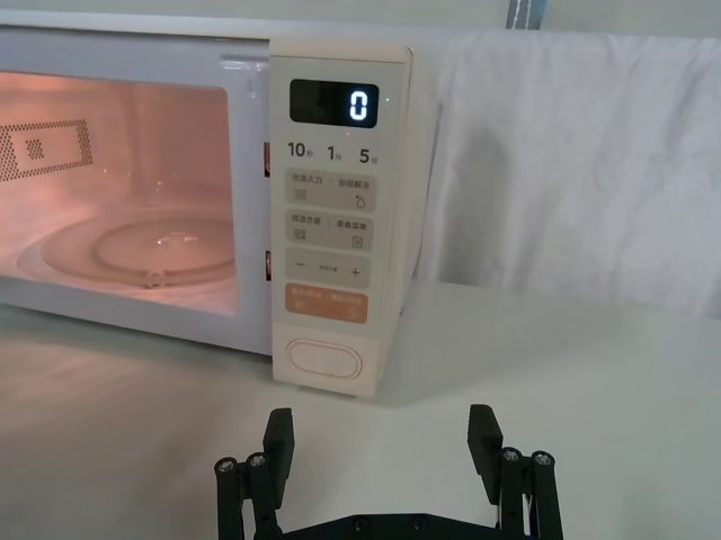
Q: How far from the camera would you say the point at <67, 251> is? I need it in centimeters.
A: It's roughly 45.4 cm from the lens.
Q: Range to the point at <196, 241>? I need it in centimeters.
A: Maybe 49.4 cm.
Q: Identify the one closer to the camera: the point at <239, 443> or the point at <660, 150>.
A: Looks like the point at <239, 443>.
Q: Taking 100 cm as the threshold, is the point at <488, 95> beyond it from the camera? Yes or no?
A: no
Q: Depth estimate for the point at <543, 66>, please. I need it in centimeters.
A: Somewhere near 53.2 cm.
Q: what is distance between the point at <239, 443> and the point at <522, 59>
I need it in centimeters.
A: It comes to 52.2 cm.
